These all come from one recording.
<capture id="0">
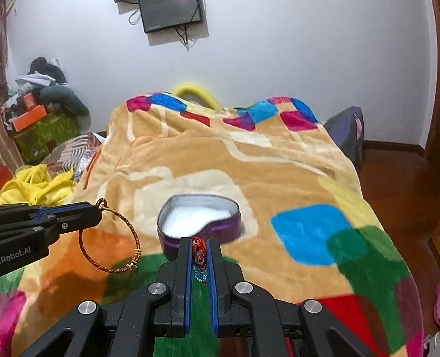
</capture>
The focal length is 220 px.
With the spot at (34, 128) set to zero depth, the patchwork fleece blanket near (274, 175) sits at -0.8 m.
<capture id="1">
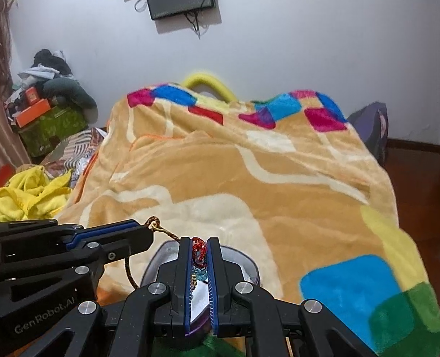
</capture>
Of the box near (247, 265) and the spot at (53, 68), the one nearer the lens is the box near (247, 265).
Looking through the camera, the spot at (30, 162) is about 1.4 m away.
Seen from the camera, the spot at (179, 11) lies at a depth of 1.0 m.
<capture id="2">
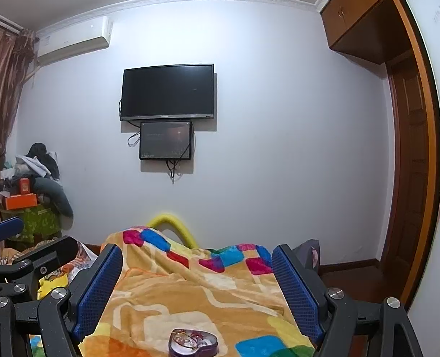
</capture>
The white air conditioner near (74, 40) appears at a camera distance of 1.4 m.
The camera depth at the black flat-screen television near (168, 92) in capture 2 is 1.6 m.
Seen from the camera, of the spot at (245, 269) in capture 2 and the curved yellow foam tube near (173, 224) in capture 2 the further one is the curved yellow foam tube near (173, 224) in capture 2.
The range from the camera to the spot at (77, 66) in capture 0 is 1.4 m.
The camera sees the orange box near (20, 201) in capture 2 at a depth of 1.2 m.
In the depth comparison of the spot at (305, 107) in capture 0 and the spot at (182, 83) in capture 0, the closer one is the spot at (305, 107) in capture 0.
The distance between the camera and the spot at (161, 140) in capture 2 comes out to 1.6 m.
